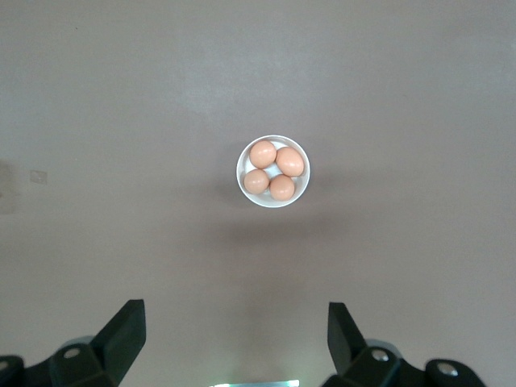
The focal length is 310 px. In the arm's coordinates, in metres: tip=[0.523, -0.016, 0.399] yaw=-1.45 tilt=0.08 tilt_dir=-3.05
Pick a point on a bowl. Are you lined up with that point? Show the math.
Bowl: at (262, 199)
Going straight down, the gripper lands at: (251, 188)
Gap right in the image ~ 0.018 m
Gap up in the image ~ -0.020 m
Image right, in the arm's axes = (cos(yaw), sin(yaw)) = (cos(-1.45), sin(-1.45)) = (0.121, -0.993)
Image up, in the arm's axes = (-sin(yaw), cos(yaw)) = (0.993, 0.121)
Move = gap right * image right + gap up * image up = 0.018 * (0.121, -0.993) + (-0.020) * (0.993, 0.121) = (-0.018, -0.020) m
Target = tip + move = (0.523, -0.016) + (-0.018, -0.020) = (0.505, -0.036) m
Length of the move = sqrt((-0.018)**2 + (-0.020)**2) = 0.027 m
Lined up (within 0.02 m)? 0.027 >= 0.02, so no
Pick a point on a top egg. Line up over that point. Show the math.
Top egg: at (289, 160)
Going straight down, the gripper lands at: (251, 188)
Gap right in the image ~ 0.061 m
Gap up in the image ~ 0.044 m
Image right, in the arm's axes = (cos(yaw), sin(yaw)) = (cos(-1.45), sin(-1.45)) = (0.121, -0.993)
Image up, in the arm's axes = (-sin(yaw), cos(yaw)) = (0.993, 0.121)
Move = gap right * image right + gap up * image up = 0.061 * (0.121, -0.993) + 0.044 * (0.993, 0.121) = (0.051, -0.055) m
Target = tip + move = (0.523, -0.016) + (0.051, -0.055) = (0.574, -0.071) m
Length of the move = sqrt(0.051**2 + (-0.055)**2) = 0.075 m
Lined up before the move (within 0.02 m)? 0.075 >= 0.02, so no
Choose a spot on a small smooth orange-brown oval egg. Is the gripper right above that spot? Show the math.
Small smooth orange-brown oval egg: at (262, 155)
Going straight down, the gripper lands at: (251, 188)
Gap right in the image ~ 0.019 m
Gap up in the image ~ 0.054 m
Image right, in the arm's axes = (cos(yaw), sin(yaw)) = (cos(-1.45), sin(-1.45)) = (0.121, -0.993)
Image up, in the arm's axes = (-sin(yaw), cos(yaw)) = (0.993, 0.121)
Move = gap right * image right + gap up * image up = 0.019 * (0.121, -0.993) + 0.054 * (0.993, 0.121) = (0.056, -0.012) m
Target = tip + move = (0.523, -0.016) + (0.056, -0.012) = (0.579, -0.028) m
Length of the move = sqrt(0.056**2 + (-0.012)**2) = 0.057 m
Lined up (within 0.02 m)? 0.057 >= 0.02, so no
